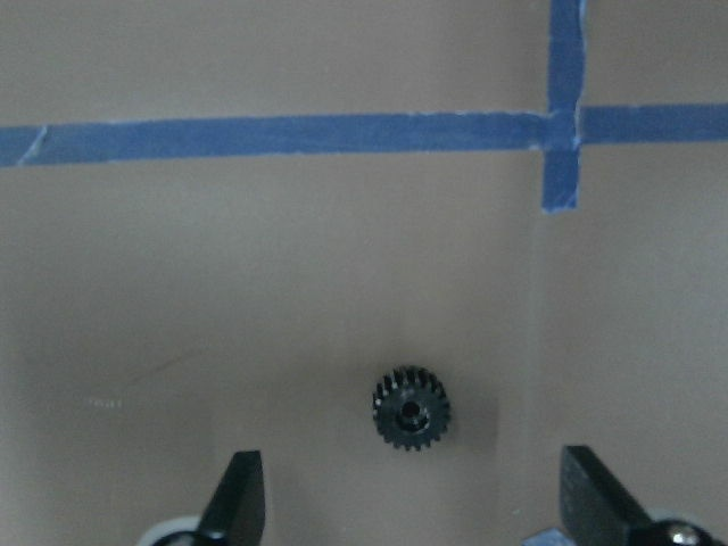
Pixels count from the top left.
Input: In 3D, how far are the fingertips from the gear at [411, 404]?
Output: about 23 mm
